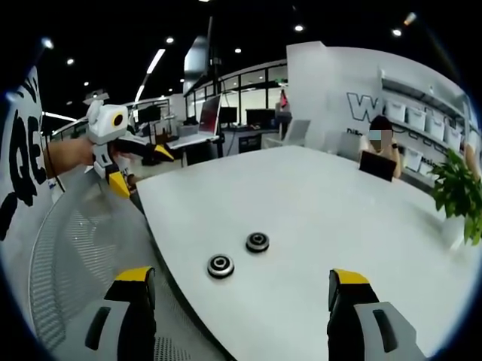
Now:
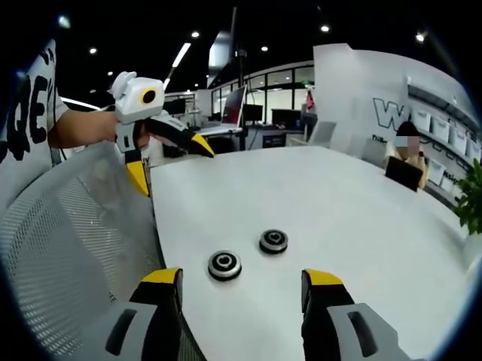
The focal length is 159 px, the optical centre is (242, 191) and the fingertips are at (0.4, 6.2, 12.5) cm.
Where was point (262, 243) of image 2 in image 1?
[248, 244]
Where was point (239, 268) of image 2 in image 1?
[233, 267]
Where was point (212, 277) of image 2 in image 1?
[212, 277]
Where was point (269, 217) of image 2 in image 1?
[252, 221]
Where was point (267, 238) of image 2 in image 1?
[252, 240]
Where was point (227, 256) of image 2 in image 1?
[222, 258]
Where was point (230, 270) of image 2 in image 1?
[225, 270]
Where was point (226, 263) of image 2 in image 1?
[221, 264]
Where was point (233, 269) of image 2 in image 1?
[228, 268]
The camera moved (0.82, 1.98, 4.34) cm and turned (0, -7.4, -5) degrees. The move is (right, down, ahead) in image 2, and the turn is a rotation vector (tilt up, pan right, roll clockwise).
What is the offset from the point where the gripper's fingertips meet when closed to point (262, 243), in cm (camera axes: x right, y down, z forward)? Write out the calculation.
Same point in image 1: (248, 244)
Lens distortion: small
With the camera's turn undone = (248, 244) rotated by (0, 7.4, 5) degrees = (264, 246)
Shift in y = 246 - 243 = 3 px, too small to triangulate
Estimated depth ≈ 22.1 cm
Right of the camera ≈ 2.9 cm
Down from the camera ≈ 7.6 cm
Offset = (right, down, depth) - fingertips = (2.9, 7.6, 22.1) - (0.4, 6.2, 12.5) = (2.5, 1.4, 9.6) cm
If I closed now, would that point be between the fingertips? no
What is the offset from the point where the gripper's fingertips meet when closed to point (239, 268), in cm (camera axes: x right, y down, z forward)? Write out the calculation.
Same point in image 1: (233, 267)
Lens distortion: small
With the camera's turn undone = (233, 267) rotated by (0, 7.4, 5) degrees = (247, 267)
Shift in x = 247 - 239 = 8 px, too small to triangulate
Estimated depth ≈ 18.3 cm
Right of the camera ≈ -0.3 cm
Down from the camera ≈ 9.7 cm
Offset = (right, down, depth) - fingertips = (-0.3, 9.7, 18.3) - (0.4, 6.2, 12.5) = (-0.7, 3.5, 5.8) cm
If I closed now, would that point be between the fingertips? no
